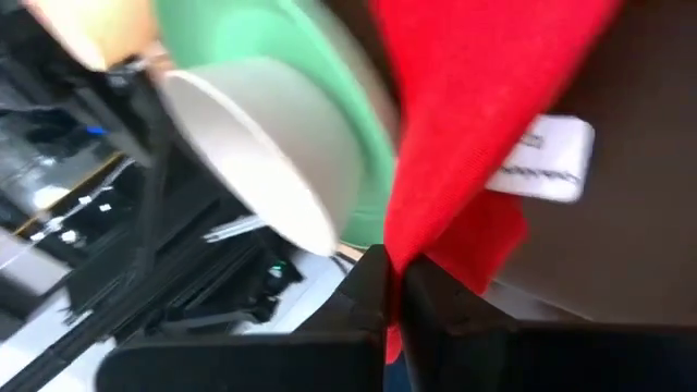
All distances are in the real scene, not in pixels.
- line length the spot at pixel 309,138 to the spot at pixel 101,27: 18.0 centimeters
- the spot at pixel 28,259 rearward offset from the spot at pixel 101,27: 263.1 centimeters
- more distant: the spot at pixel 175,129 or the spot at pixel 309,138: the spot at pixel 175,129
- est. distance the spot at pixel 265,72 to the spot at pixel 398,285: 17.6 centimeters
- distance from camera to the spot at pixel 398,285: 8.8 centimeters
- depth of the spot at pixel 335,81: 22.1 centimeters
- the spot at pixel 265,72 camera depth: 21.7 centimeters
